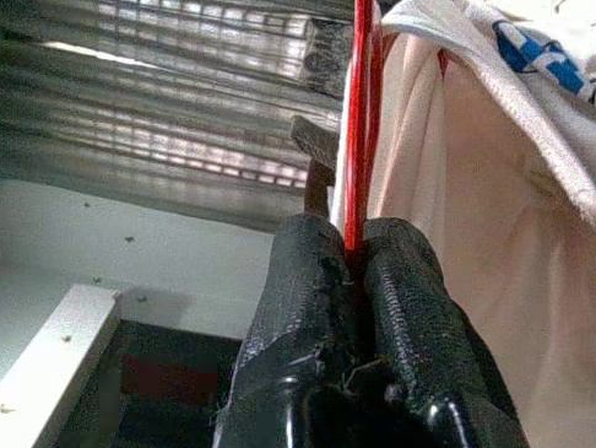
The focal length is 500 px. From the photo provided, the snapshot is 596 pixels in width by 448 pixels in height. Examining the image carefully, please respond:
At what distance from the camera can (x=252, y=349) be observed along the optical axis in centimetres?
6.6

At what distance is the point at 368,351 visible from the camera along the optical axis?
0.067 meters

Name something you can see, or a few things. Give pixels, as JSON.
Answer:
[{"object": "red hanger", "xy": [355, 106]}]

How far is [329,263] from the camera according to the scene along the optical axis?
0.073 metres

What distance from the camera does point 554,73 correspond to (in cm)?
19.5

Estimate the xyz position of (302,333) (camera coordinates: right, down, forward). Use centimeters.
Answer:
(0.1, 1.3, 6.2)

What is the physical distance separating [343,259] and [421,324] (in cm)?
1.9

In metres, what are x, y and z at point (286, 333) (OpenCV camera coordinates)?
(-0.001, 0.014, 0.063)

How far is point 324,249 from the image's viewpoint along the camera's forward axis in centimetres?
7.7

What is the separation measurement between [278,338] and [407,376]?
1.6 centimetres

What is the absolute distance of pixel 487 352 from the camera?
0.065 meters

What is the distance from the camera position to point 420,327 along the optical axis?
6.3 cm

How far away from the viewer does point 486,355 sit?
6.4 centimetres
